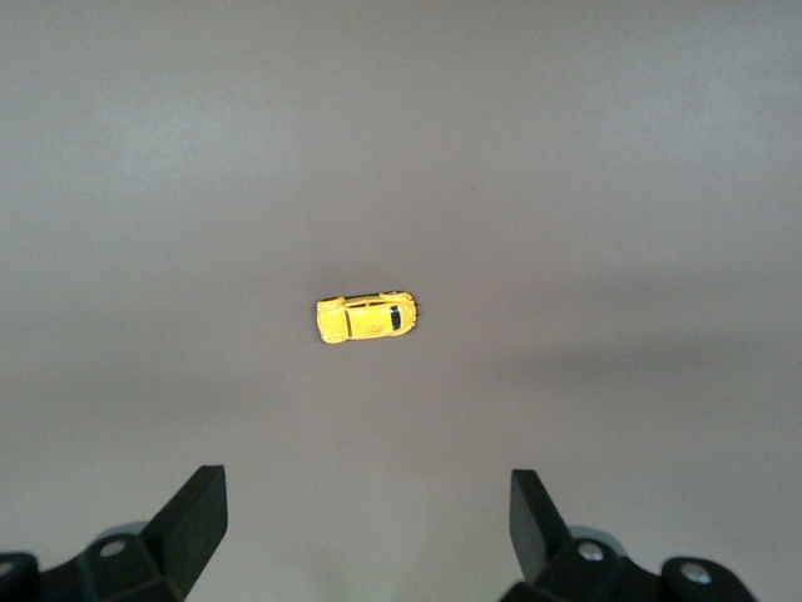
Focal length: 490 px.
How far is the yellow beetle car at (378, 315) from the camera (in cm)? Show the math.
True size ≈ 10.7 cm
Edge pixels: (317, 322), (417, 311)
Apparent size = √((417 − 317)² + (322 − 311)²) = 101 px
Depth = focal length × true size / apparent size = 490 × 10.7 / 101 = 51.9 cm
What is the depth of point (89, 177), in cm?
51.1
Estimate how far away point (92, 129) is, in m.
0.499
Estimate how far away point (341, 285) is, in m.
0.530
